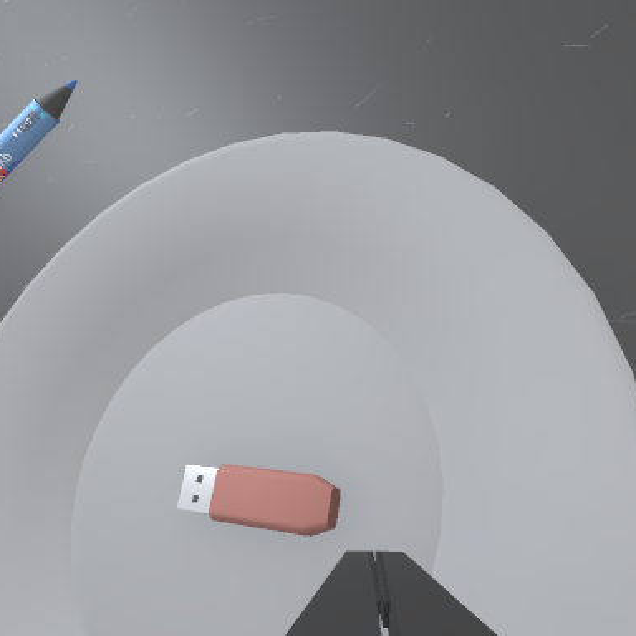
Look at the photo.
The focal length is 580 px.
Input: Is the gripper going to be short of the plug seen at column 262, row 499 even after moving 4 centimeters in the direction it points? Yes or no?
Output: no
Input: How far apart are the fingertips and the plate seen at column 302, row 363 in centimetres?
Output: 6.0 centimeters
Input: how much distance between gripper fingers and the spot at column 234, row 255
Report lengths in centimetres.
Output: 10.3 centimeters
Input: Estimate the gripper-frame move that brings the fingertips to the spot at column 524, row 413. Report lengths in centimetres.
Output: right by 3.3 centimeters / up by 3.1 centimeters / forward by 0.6 centimeters
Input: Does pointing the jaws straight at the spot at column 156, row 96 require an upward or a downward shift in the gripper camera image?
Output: up
